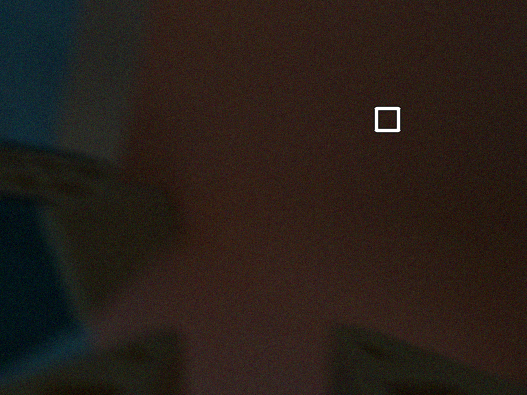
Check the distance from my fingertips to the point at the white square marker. Roughly 7.0 centimeters.
